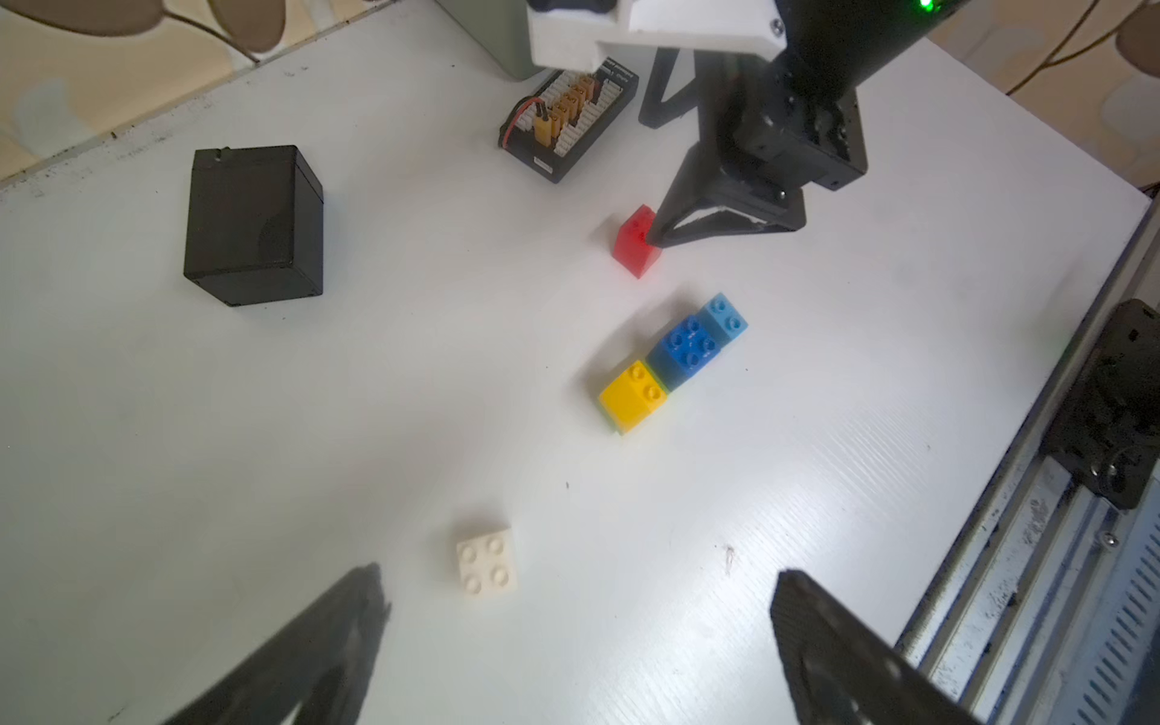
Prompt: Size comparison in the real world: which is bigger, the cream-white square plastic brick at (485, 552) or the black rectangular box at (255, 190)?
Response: black rectangular box

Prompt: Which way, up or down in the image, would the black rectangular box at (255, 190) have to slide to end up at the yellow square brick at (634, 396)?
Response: down

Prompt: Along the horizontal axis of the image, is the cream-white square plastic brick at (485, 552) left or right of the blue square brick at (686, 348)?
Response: left

